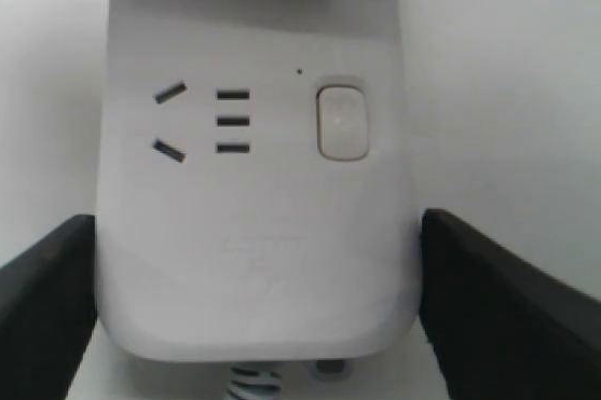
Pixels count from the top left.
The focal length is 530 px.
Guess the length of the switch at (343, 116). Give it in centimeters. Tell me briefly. A ruler laid along the switch at (343, 116) would read about 1.6 cm.
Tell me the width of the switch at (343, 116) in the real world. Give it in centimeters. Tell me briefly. The switch at (343, 116) is approximately 1.0 cm in width.
